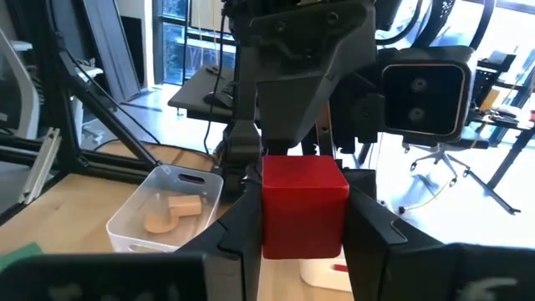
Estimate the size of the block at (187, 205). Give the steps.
Physical span ~ 6.0 cm
Endpoints: (169, 207), (201, 204)
Span in the image = sqrt((201 - 169)**2 + (207 - 204)**2) = 32 px
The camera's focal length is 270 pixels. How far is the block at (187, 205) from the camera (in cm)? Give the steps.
Depth = focal length * physical span / span in the image = 270 * 6.0 / 32 = 50.6 cm
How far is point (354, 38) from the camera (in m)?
0.122
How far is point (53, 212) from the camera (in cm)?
49.9
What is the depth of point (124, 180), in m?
0.607
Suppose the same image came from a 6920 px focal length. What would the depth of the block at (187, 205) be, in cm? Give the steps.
Depth = focal length * physical span / span in the image = 6920 * 6.0 / 32 = 1297.5 cm
